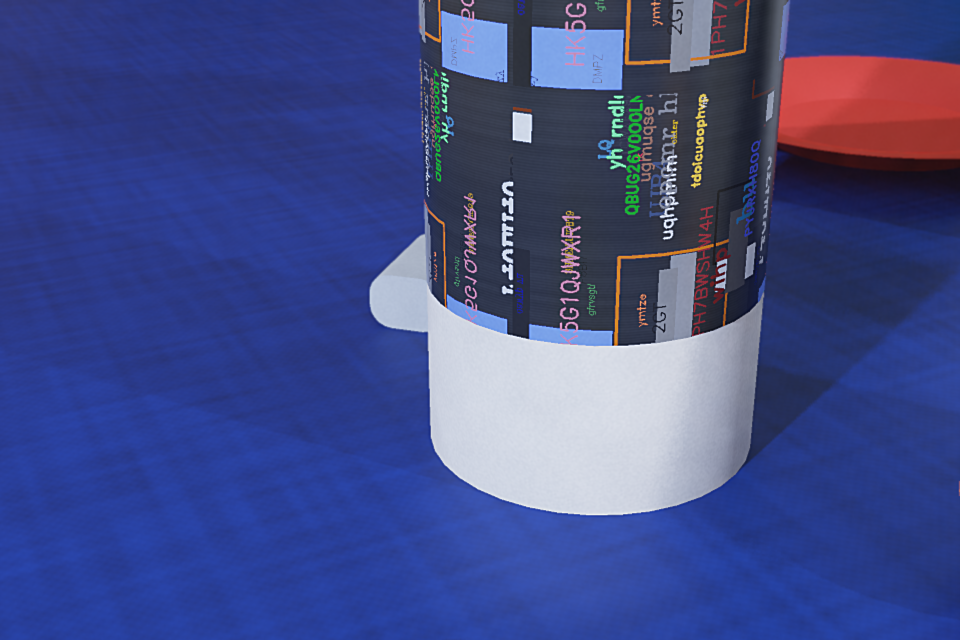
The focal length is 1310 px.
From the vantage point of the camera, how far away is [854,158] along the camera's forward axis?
0.489m

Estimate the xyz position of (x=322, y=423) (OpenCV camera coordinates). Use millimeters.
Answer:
(-38, 25, 318)

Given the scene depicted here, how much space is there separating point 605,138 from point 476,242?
3.6cm

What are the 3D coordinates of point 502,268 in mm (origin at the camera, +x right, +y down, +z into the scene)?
(5, -10, 264)

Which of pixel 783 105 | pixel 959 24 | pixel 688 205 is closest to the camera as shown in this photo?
pixel 688 205

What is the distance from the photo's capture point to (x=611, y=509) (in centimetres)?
28.0

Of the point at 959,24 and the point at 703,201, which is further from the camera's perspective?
the point at 959,24

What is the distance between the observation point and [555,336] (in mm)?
264

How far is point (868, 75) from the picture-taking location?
58.2 cm

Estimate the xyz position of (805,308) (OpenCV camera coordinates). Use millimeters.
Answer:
(94, -3, 378)

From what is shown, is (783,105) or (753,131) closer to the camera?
(753,131)

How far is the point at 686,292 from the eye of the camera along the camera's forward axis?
10.33 inches

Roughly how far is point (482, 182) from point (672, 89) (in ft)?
0.137

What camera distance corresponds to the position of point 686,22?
9.40 inches

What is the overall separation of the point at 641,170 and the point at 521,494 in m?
0.077

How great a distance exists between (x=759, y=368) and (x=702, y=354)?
0.077 meters

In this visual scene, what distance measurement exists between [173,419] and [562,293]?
113 millimetres

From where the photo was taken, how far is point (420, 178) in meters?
0.489

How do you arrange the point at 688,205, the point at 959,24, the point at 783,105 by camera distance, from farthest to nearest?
the point at 959,24 > the point at 783,105 > the point at 688,205

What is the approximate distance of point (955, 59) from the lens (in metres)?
0.654

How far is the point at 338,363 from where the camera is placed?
0.348 meters
